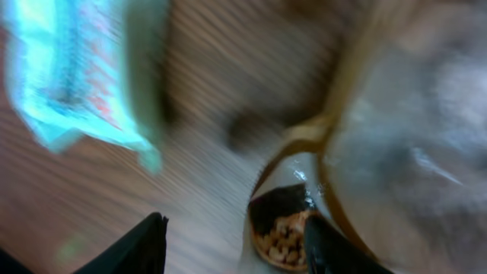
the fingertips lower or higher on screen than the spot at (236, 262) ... higher
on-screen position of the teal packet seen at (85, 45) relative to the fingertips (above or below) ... above
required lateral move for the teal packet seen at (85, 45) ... left
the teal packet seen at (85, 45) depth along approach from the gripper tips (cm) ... 2.9
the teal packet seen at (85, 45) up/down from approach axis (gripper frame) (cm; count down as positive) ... -6.4
